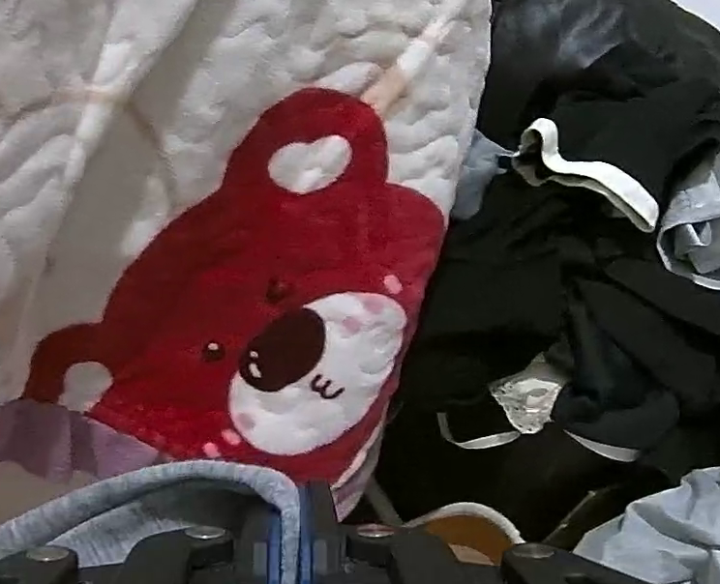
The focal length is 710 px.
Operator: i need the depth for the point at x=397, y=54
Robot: 0.34 metres
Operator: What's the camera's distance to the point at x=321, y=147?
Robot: 0.34 metres
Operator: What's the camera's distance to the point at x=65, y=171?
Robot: 0.27 metres
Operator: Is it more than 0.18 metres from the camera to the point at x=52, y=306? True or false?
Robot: true
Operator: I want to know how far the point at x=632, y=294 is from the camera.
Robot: 0.46 metres
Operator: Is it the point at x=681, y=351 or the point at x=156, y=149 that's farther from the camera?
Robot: the point at x=681, y=351
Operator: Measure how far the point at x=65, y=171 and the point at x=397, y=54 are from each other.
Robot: 0.17 metres
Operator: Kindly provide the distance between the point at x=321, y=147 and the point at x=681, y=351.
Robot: 0.28 metres
